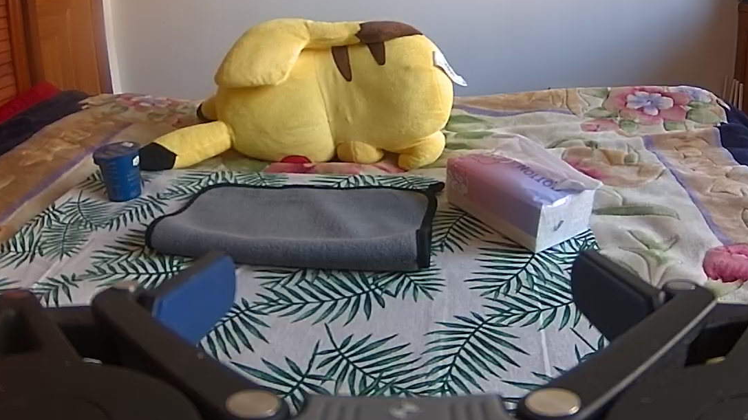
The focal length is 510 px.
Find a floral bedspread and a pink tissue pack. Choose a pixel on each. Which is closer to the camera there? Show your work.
Floral bedspread: at (676, 207), depth ~ 57.9 cm
Pink tissue pack: at (531, 198), depth ~ 47.2 cm
Depths: 47.2 < 57.9
Closer: pink tissue pack
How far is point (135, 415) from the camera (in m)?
0.050
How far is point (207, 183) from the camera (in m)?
0.644
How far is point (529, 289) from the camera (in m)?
0.422
